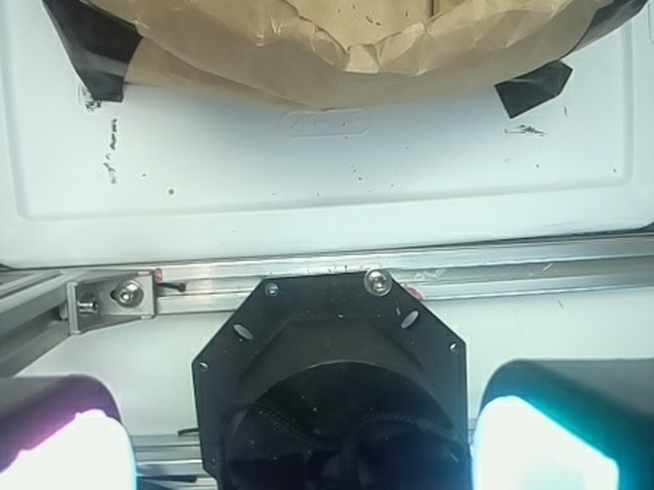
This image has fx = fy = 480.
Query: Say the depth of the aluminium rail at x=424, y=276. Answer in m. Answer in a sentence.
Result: From the viewpoint of this photo, the aluminium rail at x=424, y=276 is 0.282 meters away.
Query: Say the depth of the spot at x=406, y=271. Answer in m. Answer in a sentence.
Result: From the viewpoint of this photo, the spot at x=406, y=271 is 0.281 meters away.
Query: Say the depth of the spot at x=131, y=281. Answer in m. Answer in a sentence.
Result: From the viewpoint of this photo, the spot at x=131, y=281 is 0.267 meters away.
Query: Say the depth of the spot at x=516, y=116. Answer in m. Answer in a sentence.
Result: From the viewpoint of this photo, the spot at x=516, y=116 is 0.279 meters away.
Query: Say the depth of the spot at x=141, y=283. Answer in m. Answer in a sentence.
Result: From the viewpoint of this photo, the spot at x=141, y=283 is 0.266 meters away.
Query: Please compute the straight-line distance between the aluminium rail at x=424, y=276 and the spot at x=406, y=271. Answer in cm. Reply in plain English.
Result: Straight-line distance, the aluminium rail at x=424, y=276 to the spot at x=406, y=271: 1.0 centimeters.
